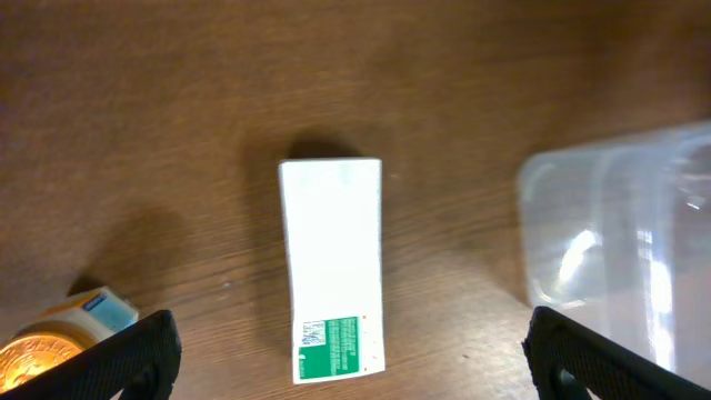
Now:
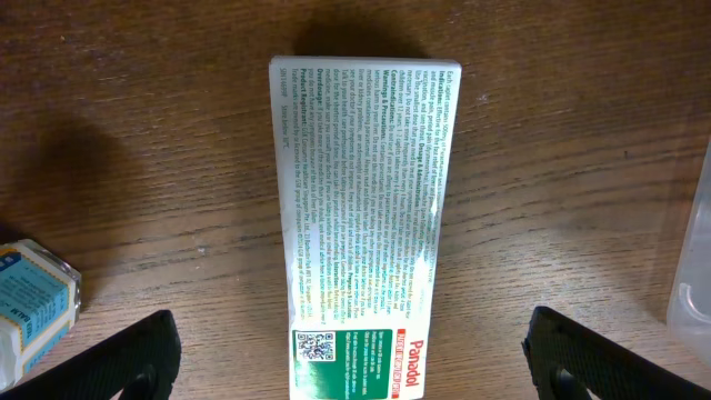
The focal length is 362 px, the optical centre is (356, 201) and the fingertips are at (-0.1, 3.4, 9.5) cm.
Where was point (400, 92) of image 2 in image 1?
[350, 177]
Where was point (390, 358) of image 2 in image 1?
[359, 338]
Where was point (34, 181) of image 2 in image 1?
[116, 245]
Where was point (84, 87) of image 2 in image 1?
[160, 183]
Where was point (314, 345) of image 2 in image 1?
[311, 332]
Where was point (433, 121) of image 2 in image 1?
[370, 193]
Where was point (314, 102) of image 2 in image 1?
[305, 185]
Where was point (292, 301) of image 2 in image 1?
[293, 303]
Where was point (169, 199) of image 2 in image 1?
[206, 250]
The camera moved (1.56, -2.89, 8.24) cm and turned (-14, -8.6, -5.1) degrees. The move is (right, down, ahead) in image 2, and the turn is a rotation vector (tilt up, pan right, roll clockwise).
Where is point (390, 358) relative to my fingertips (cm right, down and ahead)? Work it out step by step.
Match in image 1: (359, 338)
Lens distortion: small
Corrected for the turn = (359, 338) rotated by (14, 8.6, 5.1) degrees = (404, 247)
Shift in y = 247 − 358 = -111 px
Pixels from centre = 247 − 201 = 46 px
Depth = (focal length × move down − pixels from centre × move ahead) ÷ shift = (362 × (-2.89) − 46 × 8.24) ÷ (-111) = (-1046.18 − 379.04) ÷ (-111) = -1425.22 ÷ (-111) = 12.8 cm
Right of the camera = (x − centre x) × depth ÷ focal length = (390 − 356) × 12.8 ÷ 362 = 1.2 cm
Down from the camera = (y − centre y) × depth ÷ focal length = (358 − 201) × 12.8 ÷ 362 = 5.6 cm
From the fingertips = (right, down, depth) − fingertips = (1.2, 5.6, 12.8) − (-0.1, 3.4, 9.5) = (1.3, 2.2, 3.3) cm
If I closed now, would that point be between the fingertips? no
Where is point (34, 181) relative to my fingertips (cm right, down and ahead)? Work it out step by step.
Match in image 1: (116, 245)
Lens distortion: small
Corrected for the turn = (116, 245) rotated by (14, 8.6, 5.1) degrees = (188, 138)
Shift in x = 188 − 34 = 154 px
Pixels from centre = 188 − 356 = -168 px
Depth = (focal length × move right − pixels from centre × move ahead) ÷ shift = (362 × 1.56 − (-168) × 8.24) ÷ 154 = (564.72 − (-1384.32)) ÷ 154 = 1949.04 ÷ 154 = 12.7 cm
Right of the camera ≈ -11.5 cm
Down from the camera ≈ -0.7 cm
From the fingertips = (right, down, depth) − fingertips = (-11.5, -0.7, 12.7) − (-0.1, 3.4, 9.5) = (-11.4, -4.1, 3.2) cm
If I closed now, would that point be between the fingertips? no
